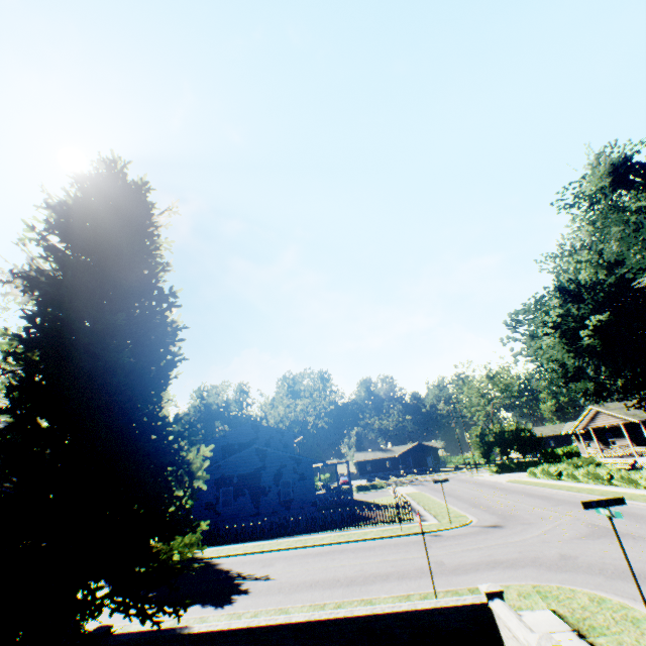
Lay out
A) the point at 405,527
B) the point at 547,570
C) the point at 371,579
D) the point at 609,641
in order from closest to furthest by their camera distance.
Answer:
the point at 609,641, the point at 547,570, the point at 371,579, the point at 405,527

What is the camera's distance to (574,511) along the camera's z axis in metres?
18.7

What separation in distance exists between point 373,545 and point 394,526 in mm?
4182

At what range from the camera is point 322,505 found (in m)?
36.0

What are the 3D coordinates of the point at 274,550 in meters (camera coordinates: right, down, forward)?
(-2.85, 13.26, 18.81)

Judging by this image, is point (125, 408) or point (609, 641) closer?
point (609, 641)

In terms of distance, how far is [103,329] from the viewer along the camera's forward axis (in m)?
9.31

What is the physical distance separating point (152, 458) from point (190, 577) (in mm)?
11131

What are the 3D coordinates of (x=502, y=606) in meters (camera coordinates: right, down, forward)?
(3.94, 6.23, 7.11)

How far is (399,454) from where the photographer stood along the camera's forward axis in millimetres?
76562

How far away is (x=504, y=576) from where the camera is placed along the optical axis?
1083cm

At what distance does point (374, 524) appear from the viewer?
2175 centimetres

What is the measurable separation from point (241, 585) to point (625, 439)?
48.0 meters

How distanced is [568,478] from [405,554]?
24.8m

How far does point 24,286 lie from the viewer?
9758 mm

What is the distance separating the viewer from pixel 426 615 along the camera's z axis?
764cm

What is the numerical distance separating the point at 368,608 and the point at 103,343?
409 inches

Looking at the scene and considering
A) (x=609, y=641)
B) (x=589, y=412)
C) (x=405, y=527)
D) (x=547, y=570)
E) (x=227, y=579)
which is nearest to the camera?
(x=609, y=641)

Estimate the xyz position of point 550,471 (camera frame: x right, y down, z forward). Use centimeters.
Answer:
(2317, 1515, 3288)

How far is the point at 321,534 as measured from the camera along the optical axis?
21.2 meters

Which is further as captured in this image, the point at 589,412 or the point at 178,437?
the point at 589,412

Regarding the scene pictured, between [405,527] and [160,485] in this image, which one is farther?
[405,527]

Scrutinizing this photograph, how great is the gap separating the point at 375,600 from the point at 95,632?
7755mm
